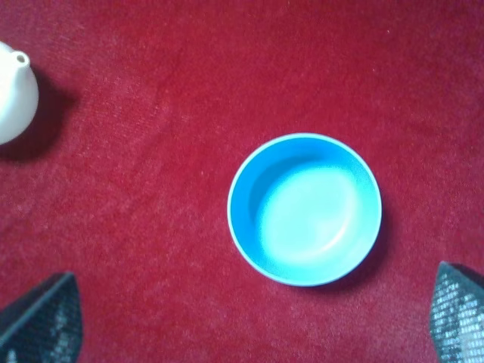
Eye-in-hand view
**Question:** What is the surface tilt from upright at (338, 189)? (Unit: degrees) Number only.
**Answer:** 83

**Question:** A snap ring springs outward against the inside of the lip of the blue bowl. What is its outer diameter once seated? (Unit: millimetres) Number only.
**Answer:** 109

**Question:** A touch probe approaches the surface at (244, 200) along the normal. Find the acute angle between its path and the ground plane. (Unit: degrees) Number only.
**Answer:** 20

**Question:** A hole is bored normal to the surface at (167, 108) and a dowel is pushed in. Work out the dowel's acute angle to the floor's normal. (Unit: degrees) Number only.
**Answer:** 0

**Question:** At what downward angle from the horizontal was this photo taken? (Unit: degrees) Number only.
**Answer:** 89

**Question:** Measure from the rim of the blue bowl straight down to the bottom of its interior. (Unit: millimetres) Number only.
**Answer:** 53

